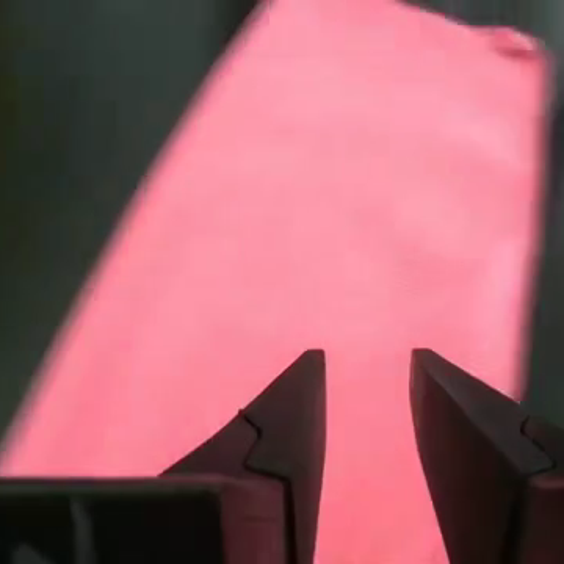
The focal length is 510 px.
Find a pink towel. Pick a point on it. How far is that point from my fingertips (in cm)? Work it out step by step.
Where the fingertips would meet: pixel (370, 375), depth ≈ 11.0 cm
Pink towel: pixel (328, 229), depth ≈ 19.5 cm
Forward = object depth − fingertip depth = 19.5 − 11.0 = 8.5 cm
Right of the fingertips ≈ -0.8 cm
Down from the fingertips ≈ -4.1 cm
Straight-line distance = √(forward² + right² + down²) = √(8.5² + (-0.8)² + (-4.1)²) = 9.5 cm
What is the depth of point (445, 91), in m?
0.247
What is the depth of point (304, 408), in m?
0.076
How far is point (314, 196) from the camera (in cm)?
20.1
